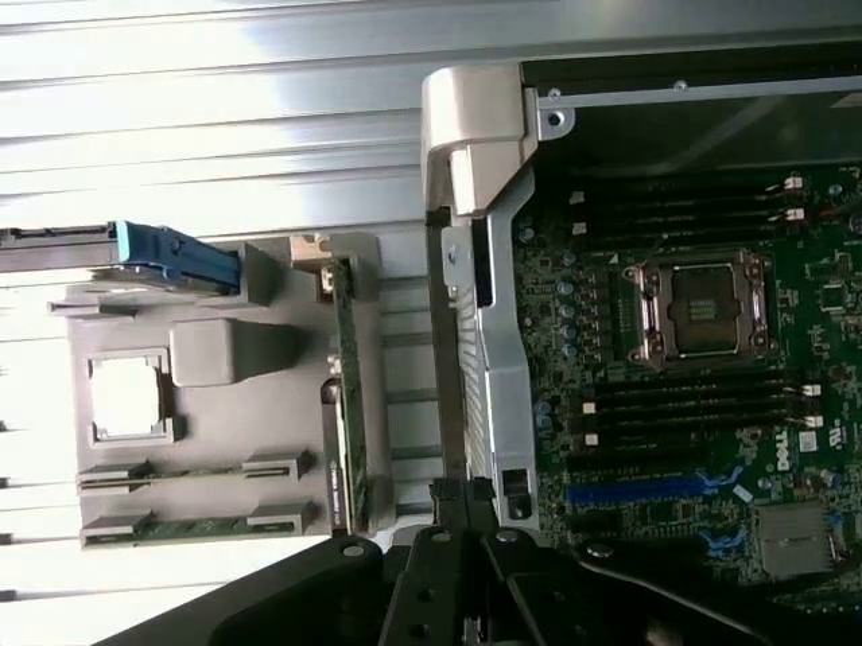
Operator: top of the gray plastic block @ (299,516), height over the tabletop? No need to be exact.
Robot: 3 centimeters
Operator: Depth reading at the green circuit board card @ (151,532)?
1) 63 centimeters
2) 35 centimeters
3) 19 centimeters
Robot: 2)
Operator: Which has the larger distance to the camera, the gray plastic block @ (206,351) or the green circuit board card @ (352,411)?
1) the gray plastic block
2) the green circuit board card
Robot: 2)
